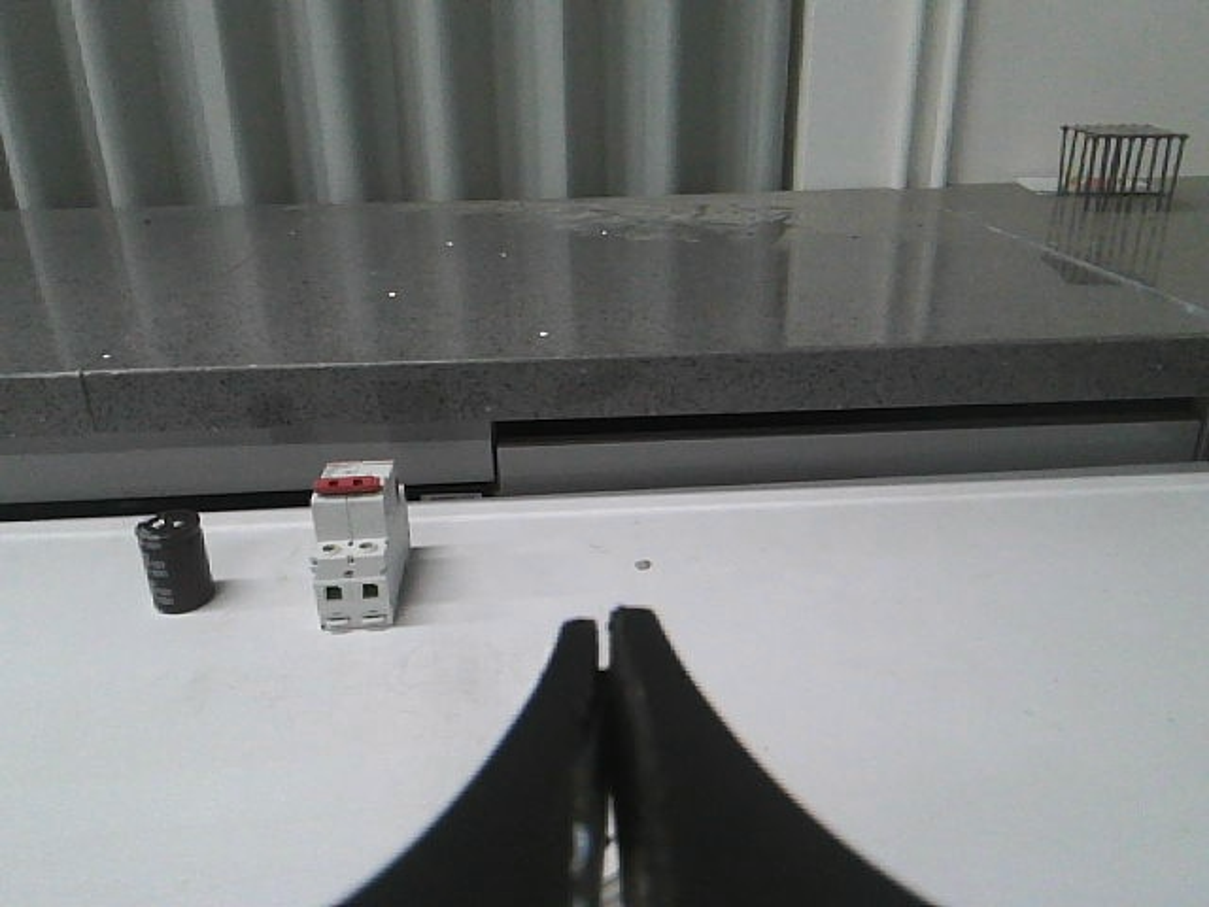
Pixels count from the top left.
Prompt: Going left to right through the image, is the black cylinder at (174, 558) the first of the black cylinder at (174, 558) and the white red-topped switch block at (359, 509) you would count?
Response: yes

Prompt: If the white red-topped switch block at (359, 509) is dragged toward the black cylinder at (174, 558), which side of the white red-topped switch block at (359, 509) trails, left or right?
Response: right

